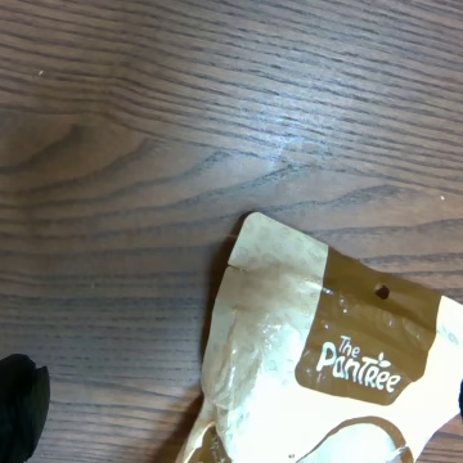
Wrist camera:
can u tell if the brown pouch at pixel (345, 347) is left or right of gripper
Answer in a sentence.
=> To grasp the brown pouch at pixel (345, 347), the jaws have to slide right.
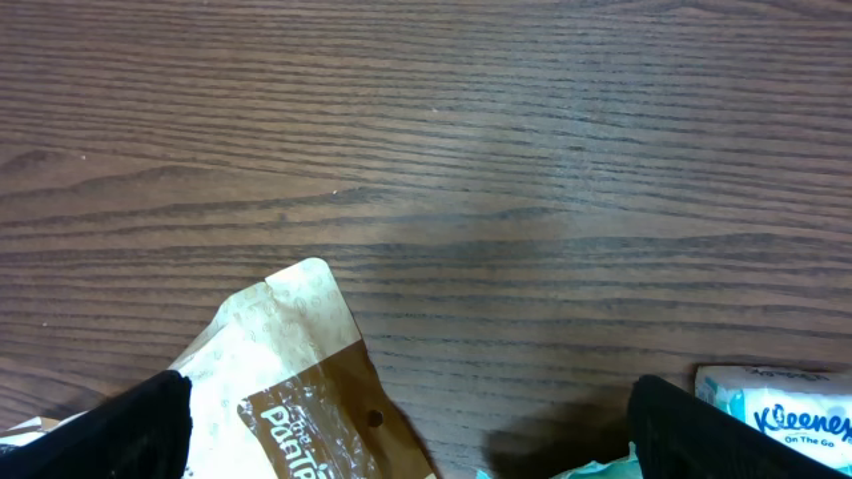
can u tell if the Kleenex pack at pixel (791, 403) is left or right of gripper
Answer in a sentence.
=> To grasp the Kleenex pack at pixel (791, 403), the jaws have to slide right.
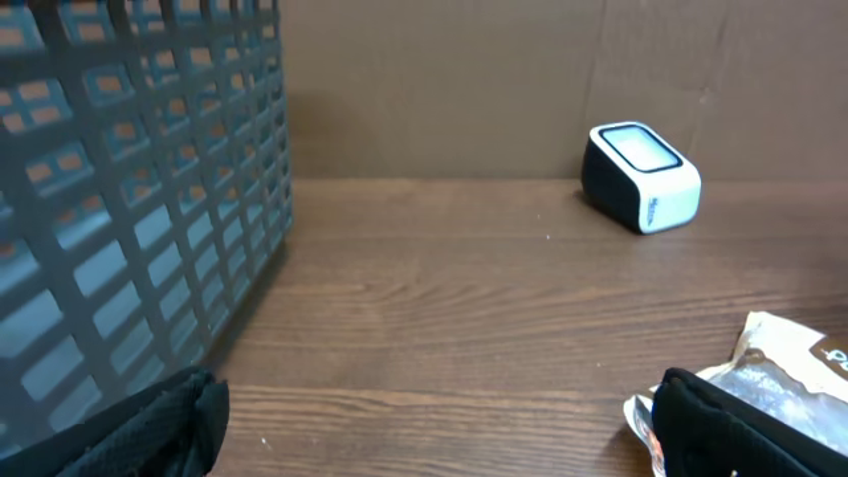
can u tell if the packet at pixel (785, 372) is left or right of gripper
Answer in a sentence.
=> To grasp the packet at pixel (785, 372), the jaws have to slide right.
